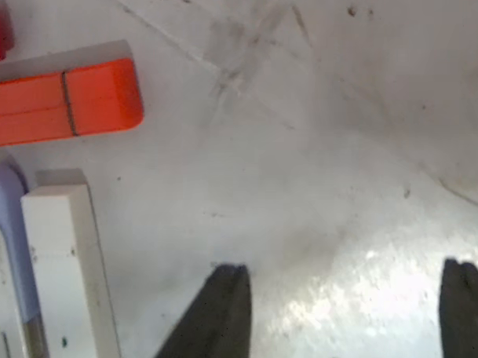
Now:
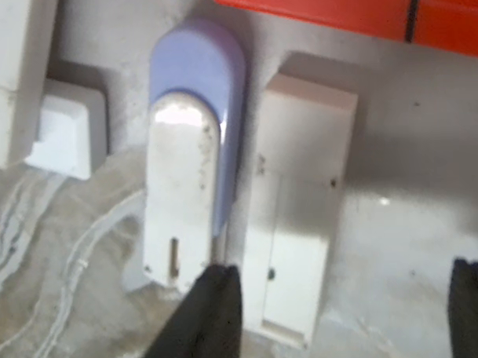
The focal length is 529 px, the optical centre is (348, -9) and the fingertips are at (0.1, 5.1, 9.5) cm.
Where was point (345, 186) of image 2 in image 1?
[86, 252]
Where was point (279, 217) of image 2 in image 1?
[53, 291]
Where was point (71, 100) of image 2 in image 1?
out of view
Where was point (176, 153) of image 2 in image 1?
out of view
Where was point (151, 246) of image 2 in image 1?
out of view
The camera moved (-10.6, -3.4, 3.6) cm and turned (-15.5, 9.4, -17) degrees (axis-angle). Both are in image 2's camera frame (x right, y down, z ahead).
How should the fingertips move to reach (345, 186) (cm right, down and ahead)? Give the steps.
Match in image 1: (86, 252)
Lens distortion: small
Corrected for the turn = (86, 252) rotated by (15.5, -9.4, 17) degrees = (-55, 11)
Shift in x = -55 - 345 = -400 px
Pixels from centre = -55 - 348 = -403 px
Depth = (focal length × move right - pixels from centre × move ahead) / shift = (529 × (-10.6) - (-403) × 3.6) / (-400) = (-5607.4 - (-1450.8)) / (-400) = -4156.6 / (-400) = 10.4 cm
Right of the camera ≈ -0.1 cm
Down from the camera ≈ 3.6 cm
Offset = (right, down, depth) - fingertips = (-0.1, 3.6, 10.4) - (0.1, 5.1, 9.5) = (-0.2, -1.5, 0.9) cm
Between the fingers? maybe
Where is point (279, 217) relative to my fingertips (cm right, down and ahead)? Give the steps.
Match in image 1: (53, 291)
Lens distortion: small
Corrected for the turn = (53, 291) rotated by (15.5, -9.4, 17) degrees = (-97, 39)
Shift in x = -97 - 279 = -376 px
Pixels from centre = -97 - 348 = -445 px
Depth = (focal length × move right - pixels from centre × move ahead) / shift = (529 × (-10.6) - (-445) × 3.6) / (-376) = (-5607.4 - (-1602)) / (-376) = -4005.4 / (-376) = 10.7 cm
Right of the camera ≈ -1.4 cm
Down from the camera ≈ 4.2 cm
Offset = (right, down, depth) - fingertips = (-1.4, 4.2, 10.7) - (0.1, 5.1, 9.5) = (-1.5, -0.9, 1.2) cm
Between the fingers? maybe
